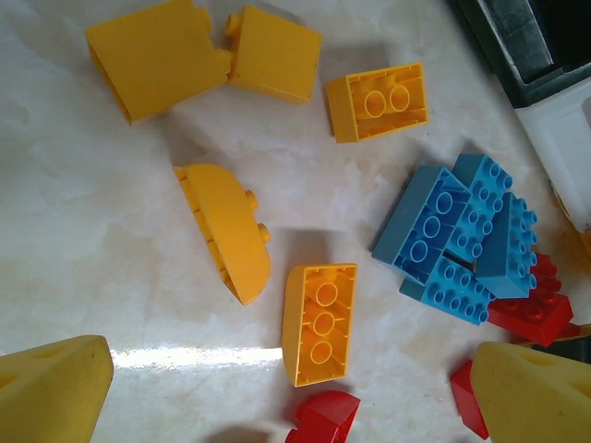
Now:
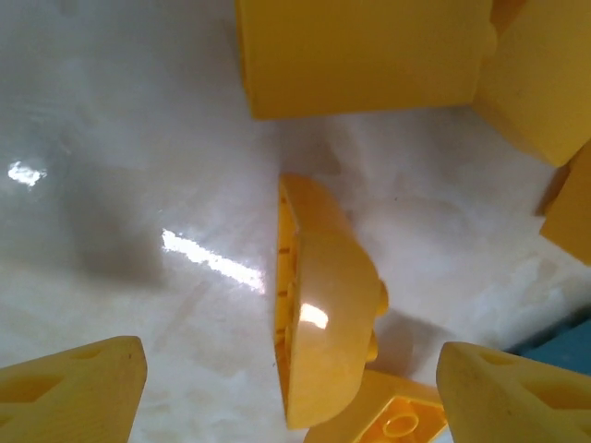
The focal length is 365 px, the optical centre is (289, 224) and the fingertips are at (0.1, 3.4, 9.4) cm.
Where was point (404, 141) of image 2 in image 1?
[231, 122]
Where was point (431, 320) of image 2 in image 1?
[316, 226]
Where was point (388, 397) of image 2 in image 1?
[302, 272]
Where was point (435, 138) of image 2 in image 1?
[247, 115]
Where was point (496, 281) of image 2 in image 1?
[338, 184]
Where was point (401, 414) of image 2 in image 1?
[320, 285]
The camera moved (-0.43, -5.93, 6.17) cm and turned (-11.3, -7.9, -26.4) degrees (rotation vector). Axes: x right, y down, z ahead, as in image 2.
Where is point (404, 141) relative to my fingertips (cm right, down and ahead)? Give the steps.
Match in image 1: (231, 122)
Lens distortion: small
With the camera's turn undone = (231, 122) rotated by (11.3, 7.9, 26.4) degrees = (350, 37)
Shift in y = 37 - 141 = -104 px
Pixels from centre = 37 - 224 = -187 px
Depth = (focal length * move down - pixels from centre * move ahead) / shift = (365 * (-5.93) - (-187) * 6.17) / (-104) = (-2164.45 - (-1153.79)) / (-104) = -1010.66 / (-104) = 9.7 cm
Right of the camera = (x - centre x) * depth / focal length = (404 - 289) * 9.7 / 365 = 3.1 cm
Down from the camera = (y - centre y) * depth / focal length = (141 - 224) * 9.7 / 365 = -2.2 cm
Offset = (right, down, depth) - fingertips = (3.1, -2.2, 9.7) - (0.1, 3.4, 9.4) = (3.0, -5.6, 0.3) cm
If I closed now, would that point be between the fingertips? no
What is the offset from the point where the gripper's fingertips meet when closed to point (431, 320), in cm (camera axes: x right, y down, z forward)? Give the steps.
Match in image 1: (316, 226)
Lens distortion: small
With the camera's turn undone = (316, 226) rotated by (11.3, 7.9, 26.4) degrees = (379, 179)
Shift in y = 179 - 320 = -141 px
Pixels from centre = 179 - 224 = -45 px
Depth = (focal length * move down - pixels from centre * move ahead) / shift = (365 * (-5.93) - (-45) * 6.17) / (-141) = (-2164.45 - (-277.65)) / (-141) = -1886.8 / (-141) = 13.4 cm
Right of the camera = (x - centre x) * depth / focal length = (431 - 289) * 13.4 / 365 = 5.2 cm
Down from the camera = (y - centre y) * depth / focal length = (320 - 224) * 13.4 / 365 = 3.5 cm
Offset = (right, down, depth) - fingertips = (5.2, 3.5, 13.4) - (0.1, 3.4, 9.4) = (5.1, 0.1, 4.0) cm
If I closed now, would that point be between the fingertips? no
